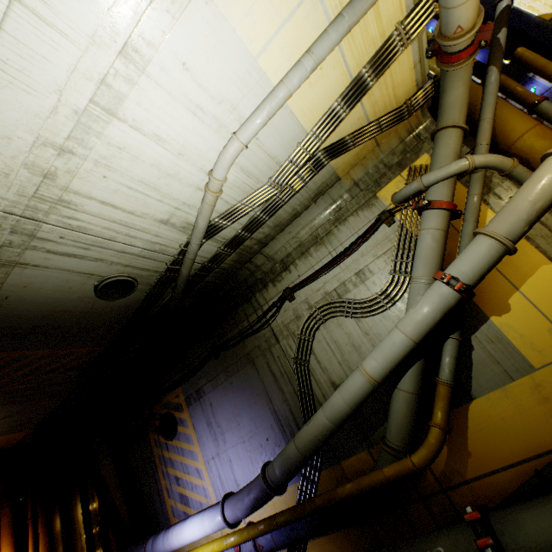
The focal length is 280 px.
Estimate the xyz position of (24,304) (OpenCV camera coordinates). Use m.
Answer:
(-4.80, 0.55, 5.27)

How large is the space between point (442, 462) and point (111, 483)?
1097 cm

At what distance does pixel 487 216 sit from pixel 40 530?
54.3ft

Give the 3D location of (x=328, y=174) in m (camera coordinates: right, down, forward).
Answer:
(1.19, -2.31, 6.30)

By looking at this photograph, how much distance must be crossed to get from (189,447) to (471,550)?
7093mm

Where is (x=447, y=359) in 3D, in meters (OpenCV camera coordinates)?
(2.95, 1.43, 4.75)

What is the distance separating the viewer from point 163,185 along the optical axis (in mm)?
4590

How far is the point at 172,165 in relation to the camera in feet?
14.3

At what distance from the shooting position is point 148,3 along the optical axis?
2.83 meters

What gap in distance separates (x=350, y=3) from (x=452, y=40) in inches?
76.8

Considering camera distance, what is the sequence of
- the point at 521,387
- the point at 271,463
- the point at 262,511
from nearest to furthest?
the point at 521,387
the point at 271,463
the point at 262,511

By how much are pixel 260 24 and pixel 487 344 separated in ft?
20.2

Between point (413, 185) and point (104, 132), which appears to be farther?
point (413, 185)

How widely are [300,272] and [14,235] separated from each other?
5566 mm

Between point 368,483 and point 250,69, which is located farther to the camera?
point 368,483

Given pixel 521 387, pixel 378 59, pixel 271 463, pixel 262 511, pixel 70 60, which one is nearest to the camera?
pixel 70 60

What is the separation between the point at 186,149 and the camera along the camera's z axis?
4.27m

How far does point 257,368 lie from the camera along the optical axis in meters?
7.50

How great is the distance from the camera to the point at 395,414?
4.98 metres

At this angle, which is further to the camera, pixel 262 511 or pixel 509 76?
pixel 262 511

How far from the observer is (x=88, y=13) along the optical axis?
270cm

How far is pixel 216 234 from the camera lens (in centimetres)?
618

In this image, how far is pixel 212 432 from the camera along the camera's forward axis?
7945 mm
